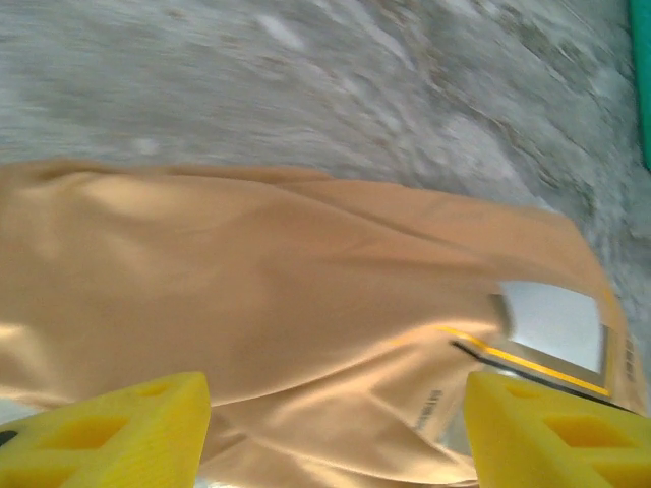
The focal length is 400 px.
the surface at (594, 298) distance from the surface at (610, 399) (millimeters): 52
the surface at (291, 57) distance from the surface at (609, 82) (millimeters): 312
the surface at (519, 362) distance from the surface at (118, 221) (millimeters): 202
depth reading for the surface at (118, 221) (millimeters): 184
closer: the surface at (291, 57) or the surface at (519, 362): surface at (519, 362)
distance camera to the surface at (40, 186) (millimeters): 182
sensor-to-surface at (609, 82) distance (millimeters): 371
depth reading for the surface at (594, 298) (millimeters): 219
